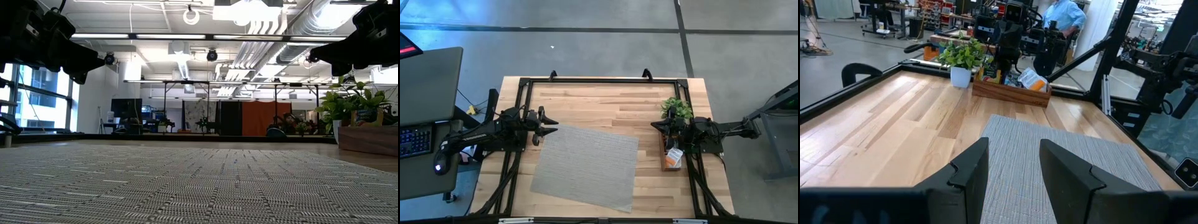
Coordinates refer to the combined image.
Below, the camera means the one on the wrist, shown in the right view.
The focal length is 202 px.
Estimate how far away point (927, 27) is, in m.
4.612
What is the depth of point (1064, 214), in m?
0.078
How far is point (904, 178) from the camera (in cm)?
29.5
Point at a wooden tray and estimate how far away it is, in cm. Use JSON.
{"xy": [1011, 92], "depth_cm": 62.3}
